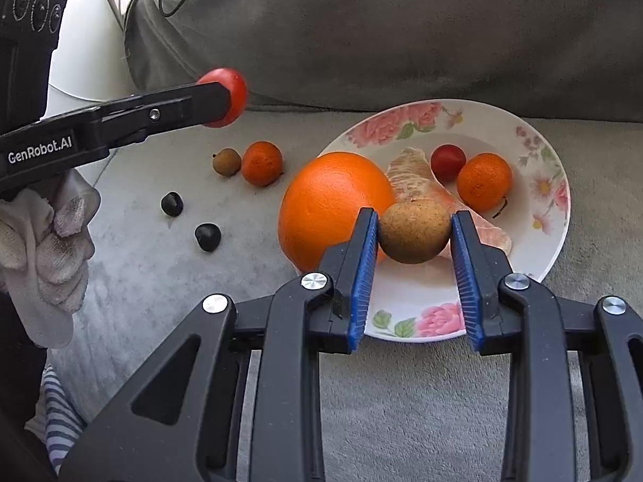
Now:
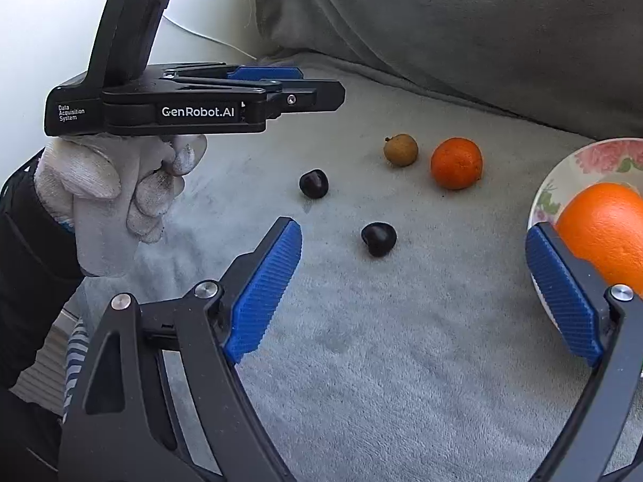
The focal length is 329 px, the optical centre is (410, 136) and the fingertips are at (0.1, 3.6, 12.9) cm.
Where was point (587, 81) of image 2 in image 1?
[363, 61]
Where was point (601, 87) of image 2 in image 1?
[378, 63]
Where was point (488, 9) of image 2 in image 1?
[256, 27]
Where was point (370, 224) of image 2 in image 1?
[199, 226]
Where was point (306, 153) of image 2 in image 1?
[171, 182]
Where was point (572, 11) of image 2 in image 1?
[318, 6]
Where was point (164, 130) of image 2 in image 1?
[19, 180]
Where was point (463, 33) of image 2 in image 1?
[256, 52]
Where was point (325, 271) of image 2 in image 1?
[179, 271]
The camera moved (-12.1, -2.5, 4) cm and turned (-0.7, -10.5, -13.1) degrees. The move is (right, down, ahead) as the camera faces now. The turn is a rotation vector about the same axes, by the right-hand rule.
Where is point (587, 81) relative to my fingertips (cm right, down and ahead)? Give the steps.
In image 1: (363, 61)
Lens distortion: too large to triangulate
Estimated depth ~ 24.1 cm
Right of the camera ~ 14.6 cm
Down from the camera ~ -4.6 cm
From the fingertips = (right, down, depth) - fingertips = (14.6, -4.6, 24.1) - (0.1, 3.6, 12.9) = (14.5, -8.2, 11.2) cm
If I closed now, would that point be between the fingertips? no
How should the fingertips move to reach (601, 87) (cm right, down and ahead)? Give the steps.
In image 1: (378, 63)
Lens distortion: too large to triangulate
Estimated depth ~ 23.7 cm
Right of the camera ~ 15.8 cm
Down from the camera ~ -4.0 cm
From the fingertips = (right, down, depth) - fingertips = (15.8, -4.0, 23.7) - (0.1, 3.6, 12.9) = (15.7, -7.6, 10.8) cm
If I closed now, would that point be between the fingertips? no
